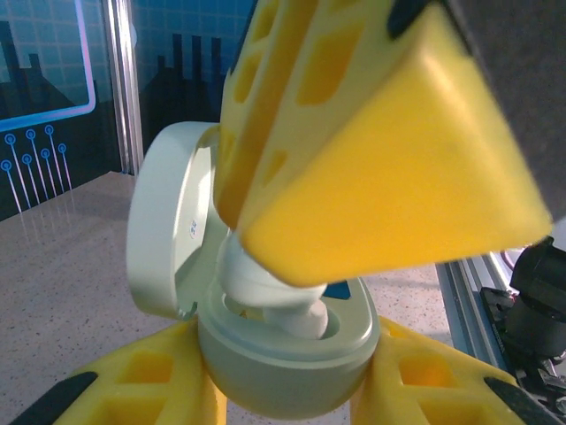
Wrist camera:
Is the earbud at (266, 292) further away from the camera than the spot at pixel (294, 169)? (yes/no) yes
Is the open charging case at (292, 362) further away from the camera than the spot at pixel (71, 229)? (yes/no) no
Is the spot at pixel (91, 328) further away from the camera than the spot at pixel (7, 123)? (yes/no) no
